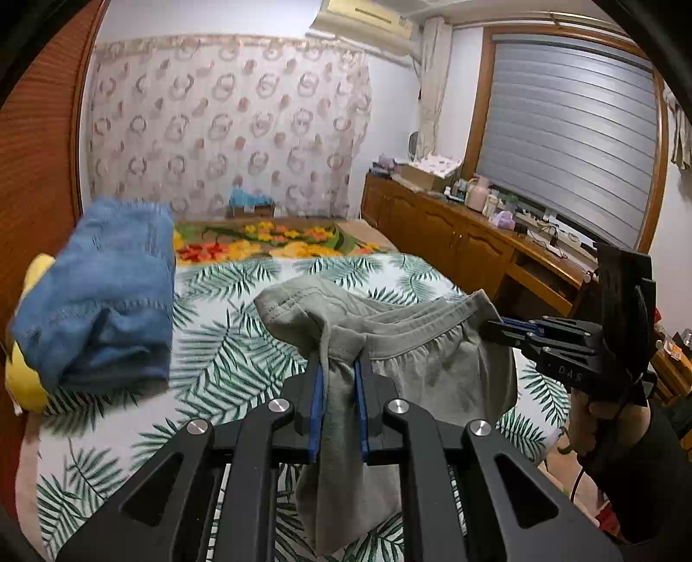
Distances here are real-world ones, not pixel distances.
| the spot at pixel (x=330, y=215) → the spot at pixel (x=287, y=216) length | 0.37 metres. |
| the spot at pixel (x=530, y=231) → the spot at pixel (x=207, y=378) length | 1.80 metres. |
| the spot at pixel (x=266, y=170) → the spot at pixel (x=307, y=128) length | 0.46 metres. |
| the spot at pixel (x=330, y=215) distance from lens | 2.22 metres. |
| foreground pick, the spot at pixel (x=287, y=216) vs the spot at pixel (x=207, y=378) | The spot at pixel (x=207, y=378). |
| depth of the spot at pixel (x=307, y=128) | 1.77 metres. |
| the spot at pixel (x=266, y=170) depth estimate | 1.83 metres. |
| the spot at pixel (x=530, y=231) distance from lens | 1.35 metres. |
